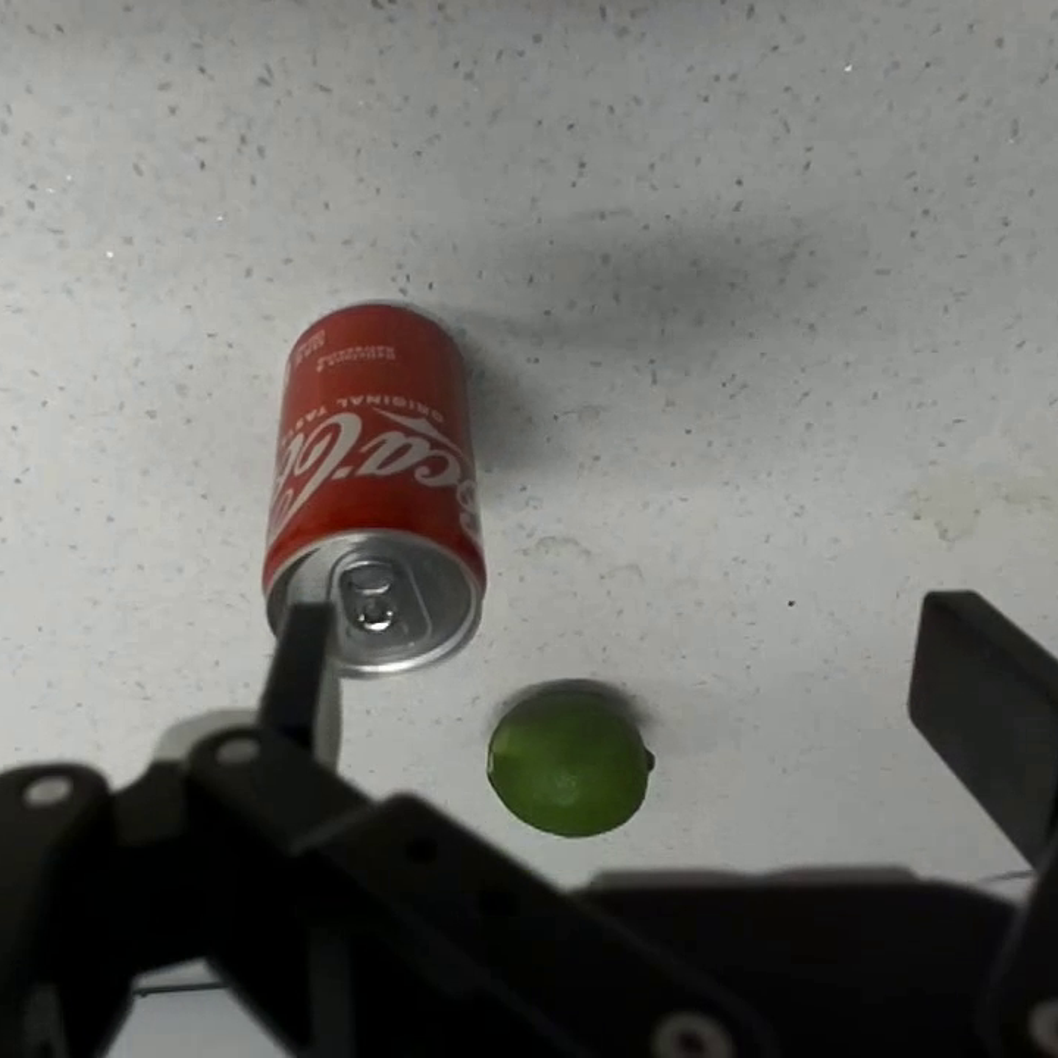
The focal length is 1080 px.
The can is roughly 5.3 cm across.
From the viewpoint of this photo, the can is 28.0 cm away.
